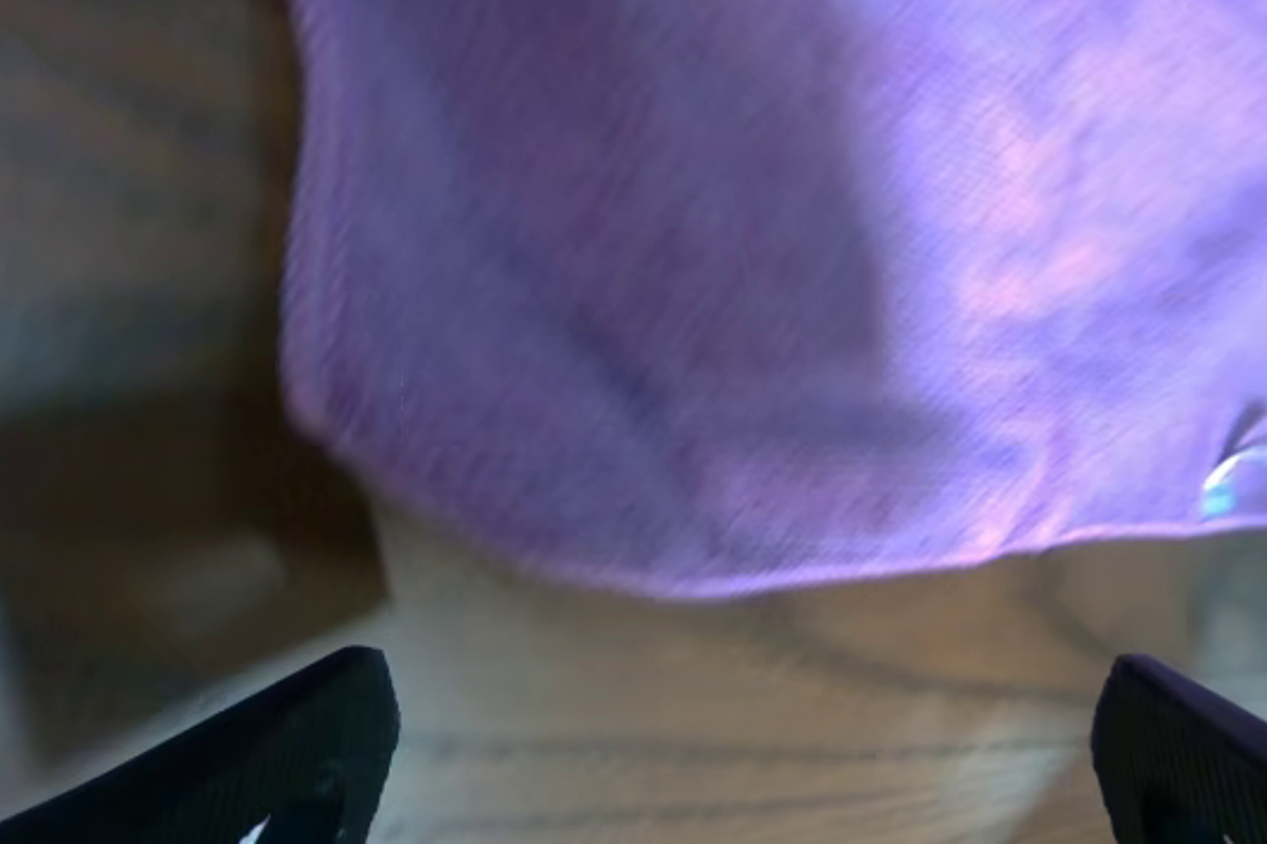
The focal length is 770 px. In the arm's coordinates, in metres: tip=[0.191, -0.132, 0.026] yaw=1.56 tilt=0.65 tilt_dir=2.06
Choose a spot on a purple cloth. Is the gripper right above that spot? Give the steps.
Purple cloth: at (812, 285)
Going straight down, the gripper lands at: (596, 587)
Gap right in the image: about 0.039 m
Gap up in the image: about 0.049 m
Image right, in the arm's axes = (cos(yaw), sin(yaw)) = (cos(1.56), sin(1.56)) = (0.011, 1.000)
Image up, in the arm's axes = (-sin(yaw), cos(yaw)) = (-1.000, 0.011)
Move = gap right * image right + gap up * image up = 0.039 * (0.011, 1.000) + 0.049 * (-1.000, 0.011) = (-0.049, 0.040) m
Target = tip + move = (0.191, -0.132) + (-0.049, 0.040) = (0.142, -0.092) m
Distance to move = sqrt((-0.049)^2 + 0.040^2) = 0.063 m
Lined up (within 0.02 m)? 0.063 >= 0.02, so no
